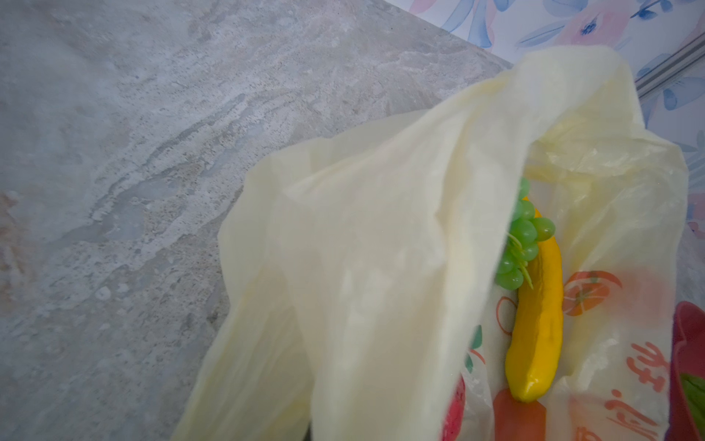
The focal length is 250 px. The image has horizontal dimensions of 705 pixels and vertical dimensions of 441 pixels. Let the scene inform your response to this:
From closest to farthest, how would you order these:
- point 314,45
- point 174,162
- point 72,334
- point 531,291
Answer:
point 72,334, point 174,162, point 531,291, point 314,45

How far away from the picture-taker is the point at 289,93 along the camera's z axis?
0.222 m

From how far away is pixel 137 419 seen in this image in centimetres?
10.7

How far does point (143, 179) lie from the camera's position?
14.7 cm

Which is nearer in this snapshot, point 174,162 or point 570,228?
point 174,162

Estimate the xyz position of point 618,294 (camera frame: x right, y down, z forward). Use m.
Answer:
(0.202, 0.049, 0.184)

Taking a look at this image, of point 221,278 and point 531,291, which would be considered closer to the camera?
point 221,278

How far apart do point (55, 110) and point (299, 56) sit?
0.186 metres

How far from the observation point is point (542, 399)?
0.166 metres

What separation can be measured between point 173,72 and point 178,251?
0.136 metres

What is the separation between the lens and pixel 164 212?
0.473 ft

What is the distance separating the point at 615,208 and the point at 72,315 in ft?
1.201

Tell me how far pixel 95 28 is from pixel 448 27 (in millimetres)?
493

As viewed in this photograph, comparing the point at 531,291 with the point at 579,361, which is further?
the point at 531,291

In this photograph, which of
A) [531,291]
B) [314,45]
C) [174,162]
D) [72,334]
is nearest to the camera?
[72,334]

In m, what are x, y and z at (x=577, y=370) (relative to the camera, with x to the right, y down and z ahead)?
(0.158, 0.094, 0.169)

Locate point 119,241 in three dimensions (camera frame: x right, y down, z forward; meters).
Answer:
(-0.121, 0.008, 0.130)

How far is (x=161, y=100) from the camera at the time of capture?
17.3 centimetres

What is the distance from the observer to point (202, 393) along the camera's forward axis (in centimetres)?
11.7

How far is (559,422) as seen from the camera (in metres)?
0.155

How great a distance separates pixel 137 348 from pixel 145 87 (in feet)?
0.529

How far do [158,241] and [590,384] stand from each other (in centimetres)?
28.1

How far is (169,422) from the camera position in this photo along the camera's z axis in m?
0.110
